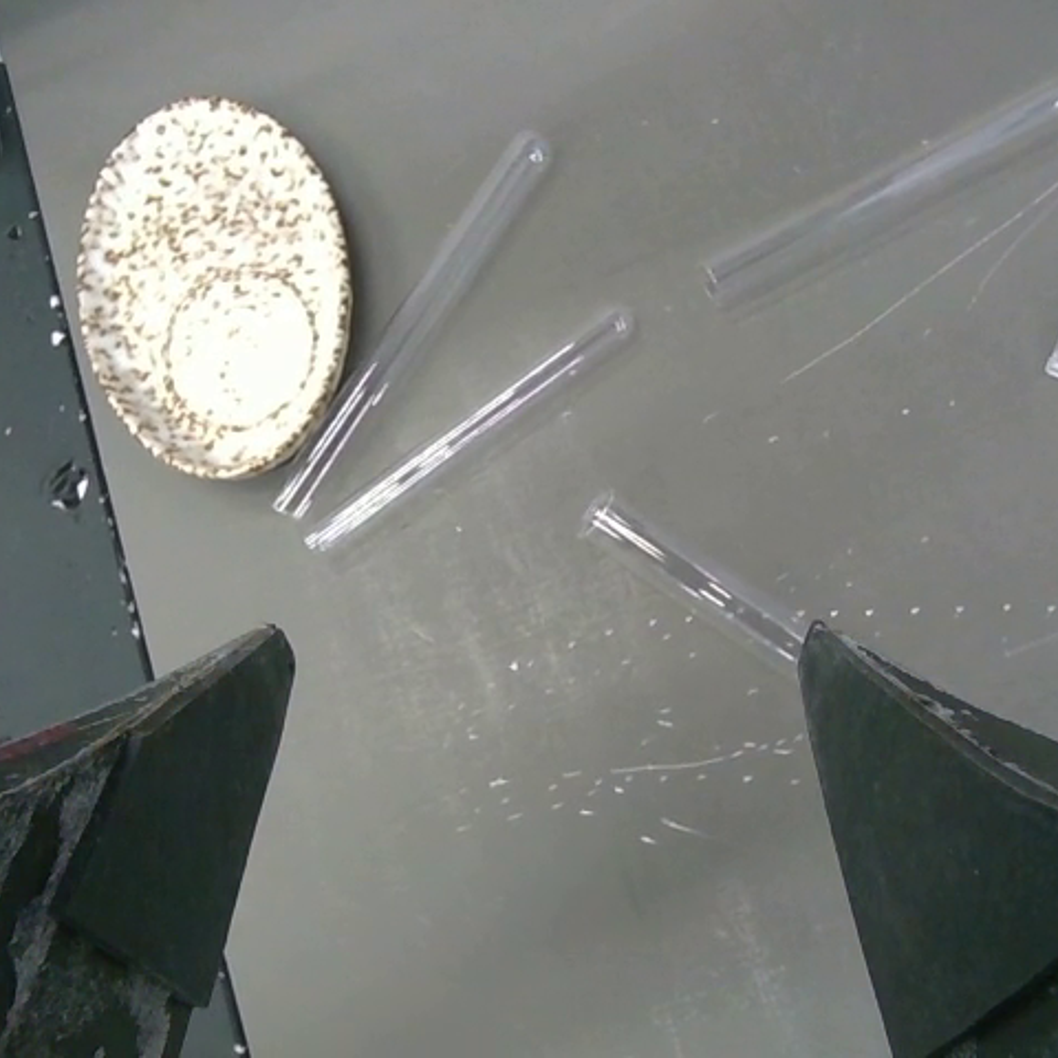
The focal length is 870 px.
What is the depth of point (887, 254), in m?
0.322
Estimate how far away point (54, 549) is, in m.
0.341
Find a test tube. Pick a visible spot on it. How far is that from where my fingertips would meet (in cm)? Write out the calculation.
Where the fingertips would meet: at (544, 653), depth: about 14.9 cm
Test tube: at (519, 170), depth: about 34.8 cm
Forward = object depth - fingertip depth = 34.8 - 14.9 = 19.9 cm
Right of the fingertips: about -1.5 cm
Down from the fingertips: about -16.8 cm
Total distance = sqrt(forward^2 + right^2 + down^2) = sqrt(19.9^2 + (-1.5)^2 + (-16.8)^2) = 26.1 cm
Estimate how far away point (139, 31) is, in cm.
38.4
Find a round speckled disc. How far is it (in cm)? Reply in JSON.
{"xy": [210, 265], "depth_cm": 35.2}
